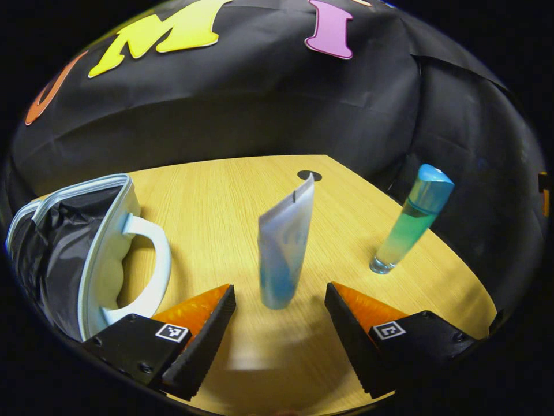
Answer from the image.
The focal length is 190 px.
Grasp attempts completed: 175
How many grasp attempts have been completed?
175 grasp attempts.
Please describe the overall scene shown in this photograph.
A gripper with two black and orange fingers faces a light wooden table on which a translucent tube, a blue-green bottle and a pale-handled bag or case with a dark panel are placed. Behind the table is a black covering decorated with large colourful letters.
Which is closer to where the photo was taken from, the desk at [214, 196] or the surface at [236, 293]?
The surface at [236, 293].
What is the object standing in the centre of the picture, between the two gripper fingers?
A translucent bluish squeeze tube.
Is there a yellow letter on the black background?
Yes, there is a yellow letter on the black background.
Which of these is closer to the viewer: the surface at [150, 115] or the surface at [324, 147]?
The surface at [150, 115].
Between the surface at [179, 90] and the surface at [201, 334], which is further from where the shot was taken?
The surface at [179, 90].
